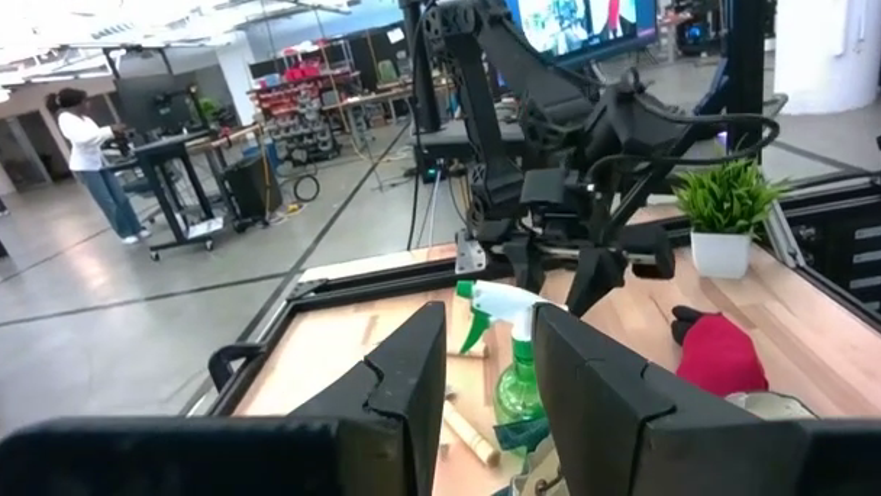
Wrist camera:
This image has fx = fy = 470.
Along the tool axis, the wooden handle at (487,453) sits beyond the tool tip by 0.239 meters.
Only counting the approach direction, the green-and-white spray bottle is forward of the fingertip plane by 0.254 meters.
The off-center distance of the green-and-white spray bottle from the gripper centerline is 0.036 meters to the right.
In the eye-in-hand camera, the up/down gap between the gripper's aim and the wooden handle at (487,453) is 0.274 meters down.
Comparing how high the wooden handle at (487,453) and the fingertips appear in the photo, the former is lower.
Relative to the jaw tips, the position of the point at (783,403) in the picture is lower.
